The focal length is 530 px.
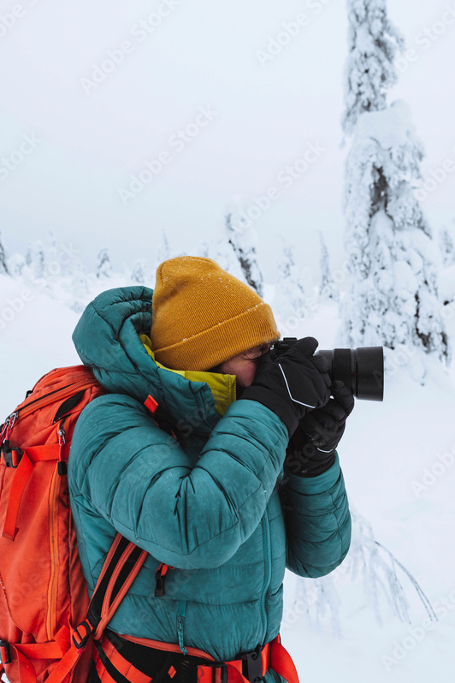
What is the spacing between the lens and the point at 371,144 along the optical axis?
1134 centimetres

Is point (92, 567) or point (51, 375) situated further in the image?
point (51, 375)

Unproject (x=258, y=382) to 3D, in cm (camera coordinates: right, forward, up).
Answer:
(9, 152, -12)

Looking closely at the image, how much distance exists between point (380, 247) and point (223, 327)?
1052 centimetres

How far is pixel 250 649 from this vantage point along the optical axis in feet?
5.07

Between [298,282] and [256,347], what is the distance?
3632 cm

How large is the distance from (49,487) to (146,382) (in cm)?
41

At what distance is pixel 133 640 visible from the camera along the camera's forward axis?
4.82ft

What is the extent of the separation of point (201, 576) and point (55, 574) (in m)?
0.42

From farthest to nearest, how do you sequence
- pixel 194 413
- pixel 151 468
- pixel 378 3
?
pixel 378 3 → pixel 194 413 → pixel 151 468

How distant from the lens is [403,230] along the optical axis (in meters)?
11.5

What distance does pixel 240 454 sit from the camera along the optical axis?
1.31 metres

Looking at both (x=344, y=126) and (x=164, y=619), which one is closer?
(x=164, y=619)

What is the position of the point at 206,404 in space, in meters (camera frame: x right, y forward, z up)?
(-0.06, 1.50, -0.18)

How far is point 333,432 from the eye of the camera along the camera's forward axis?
1612mm

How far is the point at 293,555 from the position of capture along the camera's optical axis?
76.7 inches

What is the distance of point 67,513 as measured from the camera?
5.01ft

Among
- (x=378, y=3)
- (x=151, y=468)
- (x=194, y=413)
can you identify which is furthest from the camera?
(x=378, y=3)

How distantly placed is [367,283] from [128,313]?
10547mm

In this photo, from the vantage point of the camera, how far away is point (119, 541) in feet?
4.74

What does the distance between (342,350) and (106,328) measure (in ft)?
2.56

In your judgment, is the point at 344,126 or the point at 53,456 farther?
the point at 344,126

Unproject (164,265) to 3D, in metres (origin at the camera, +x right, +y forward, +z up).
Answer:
(-0.21, 1.79, 0.26)
